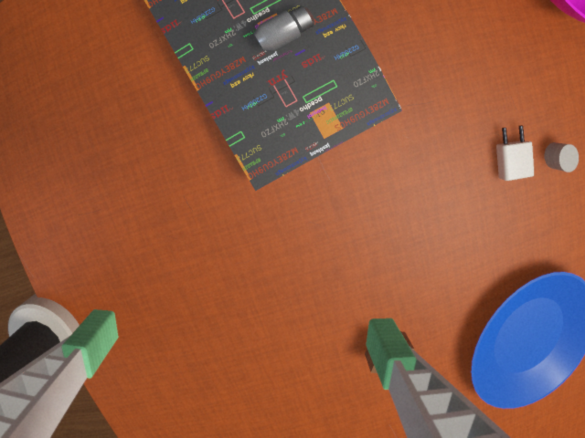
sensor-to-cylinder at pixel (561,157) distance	12 inches
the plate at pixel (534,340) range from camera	15 inches
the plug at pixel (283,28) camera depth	10 inches
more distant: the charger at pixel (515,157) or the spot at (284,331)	the spot at (284,331)
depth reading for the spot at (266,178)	12 inches
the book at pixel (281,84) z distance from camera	11 inches
